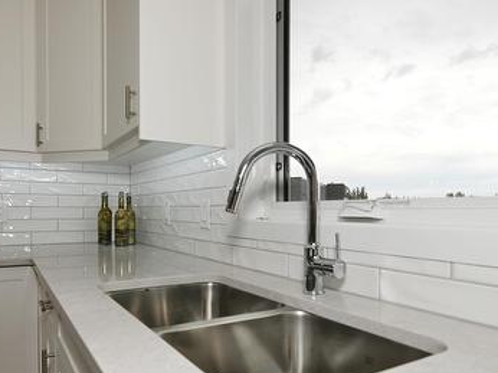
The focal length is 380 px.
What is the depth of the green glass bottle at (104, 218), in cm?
231.8
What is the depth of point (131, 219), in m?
2.31
